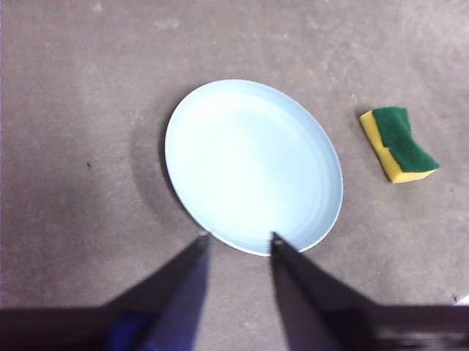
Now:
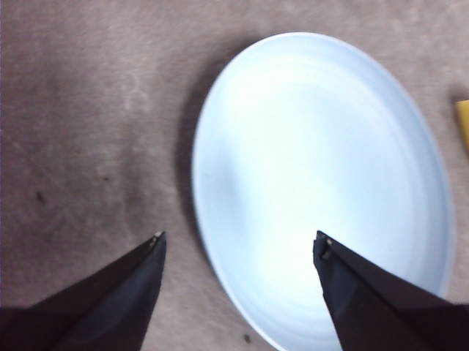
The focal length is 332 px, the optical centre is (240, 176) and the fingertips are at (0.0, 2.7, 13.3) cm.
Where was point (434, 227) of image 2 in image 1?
[333, 191]
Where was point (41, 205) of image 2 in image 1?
[89, 168]
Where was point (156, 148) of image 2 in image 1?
[148, 143]
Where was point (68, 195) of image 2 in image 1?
[102, 164]
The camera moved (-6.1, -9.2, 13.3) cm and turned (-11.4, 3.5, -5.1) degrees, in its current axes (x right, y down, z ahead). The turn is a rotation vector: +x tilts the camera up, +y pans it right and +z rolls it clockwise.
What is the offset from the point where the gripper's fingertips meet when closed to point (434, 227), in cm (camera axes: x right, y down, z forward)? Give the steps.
Same point in image 1: (333, 191)
Lens distortion: small
With the camera's turn undone = (333, 191) rotated by (11.4, -3.5, 5.1) degrees = (313, 132)
Shift in x = 313 − 434 = -121 px
Pixels from centre = 313 − 240 = 73 px
Depth = (focal length × move right − pixels from centre × move ahead) ÷ shift = (332 × (-6.1) − 73 × 13.3) ÷ (-121) = (-2025.2 − 970.9) ÷ (-121) = -2996.1 ÷ (-121) = 24.8 cm
Right of the camera = (x − centre x) × depth ÷ focal length = (434 − 240) × 24.8 ÷ 332 = 14.5 cm
Down from the camera = (y − centre y) × depth ÷ focal length = (227 − 176) × 24.8 ÷ 332 = 3.8 cm
Offset = (right, down, depth) − fingertips = (14.5, 3.8, 24.8) − (0.0, 2.7, 13.3) = (14.5, 1.1, 11.5) cm
Between the fingers? no
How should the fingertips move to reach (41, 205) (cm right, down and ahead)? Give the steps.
Same point in image 1: (89, 168)
Lens distortion: small
With the camera's turn undone = (89, 168) rotated by (11.4, -3.5, 5.1) degrees = (63, 84)
Shift in y = 84 − 205 = -121 px
Pixels from centre = 84 − 176 = -92 px
Depth = (focal length × move down − pixels from centre × move ahead) ÷ shift = (332 × (-9.2) − (-92) × 13.3) ÷ (-121) = (-3054.4 − (-1223.6)) ÷ (-121) = -1830.8 ÷ (-121) = 15.1 cm
Right of the camera = (x − centre x) × depth ÷ focal length = (41 − 240) × 15.1 ÷ 332 = -9.1 cm
Down from the camera = (y − centre y) × depth ÷ focal length = (205 − 176) × 15.1 ÷ 332 = 1.3 cm
Offset = (right, down, depth) − fingertips = (-9.1, 1.3, 15.1) − (0.0, 2.7, 13.3) = (-9.1, -1.4, 1.8) cm
Between the fingers? no
